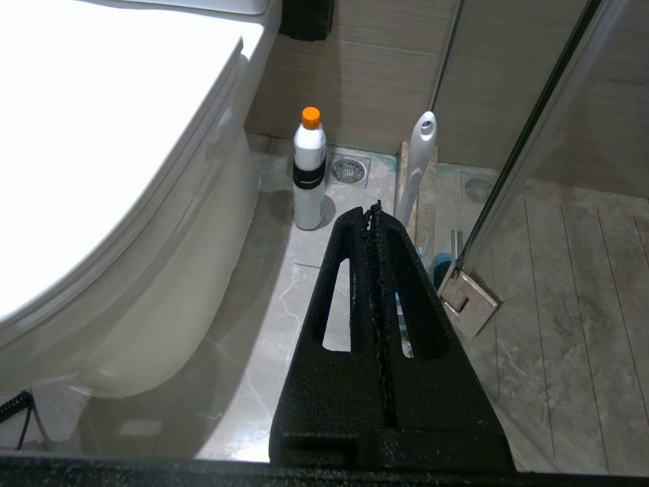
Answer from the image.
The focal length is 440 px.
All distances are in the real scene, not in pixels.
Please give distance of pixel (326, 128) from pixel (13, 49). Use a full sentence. Pixel (13, 49) lies at a distance from pixel (326, 128) of about 0.617 m.
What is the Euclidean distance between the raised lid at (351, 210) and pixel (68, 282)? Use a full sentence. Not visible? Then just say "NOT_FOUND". NOT_FOUND
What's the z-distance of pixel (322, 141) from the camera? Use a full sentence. From where the picture was taken, pixel (322, 141) is about 0.748 m away.
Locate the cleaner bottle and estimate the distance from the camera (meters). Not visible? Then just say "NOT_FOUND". (308, 168), 0.759 m
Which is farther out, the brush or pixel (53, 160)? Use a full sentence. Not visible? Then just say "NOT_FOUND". Comparing how far the brush and pixel (53, 160) are from the camera, the farther is the brush.
